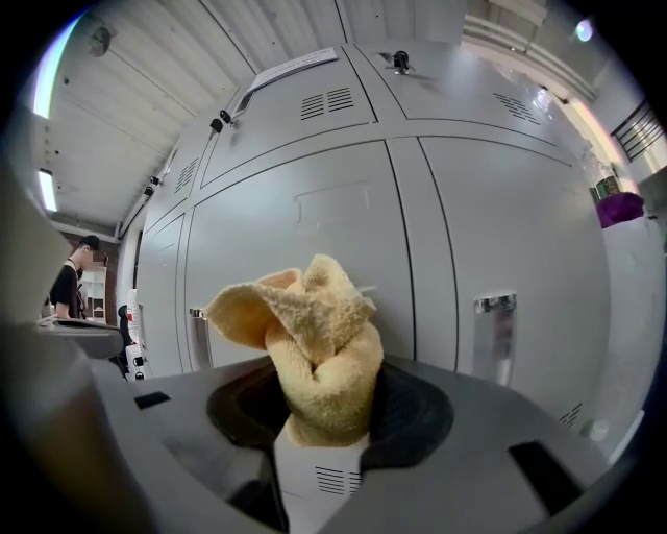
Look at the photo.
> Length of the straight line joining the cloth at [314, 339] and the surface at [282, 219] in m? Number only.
0.107
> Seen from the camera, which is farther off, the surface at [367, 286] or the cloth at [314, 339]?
surface at [367, 286]
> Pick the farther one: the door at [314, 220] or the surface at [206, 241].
surface at [206, 241]
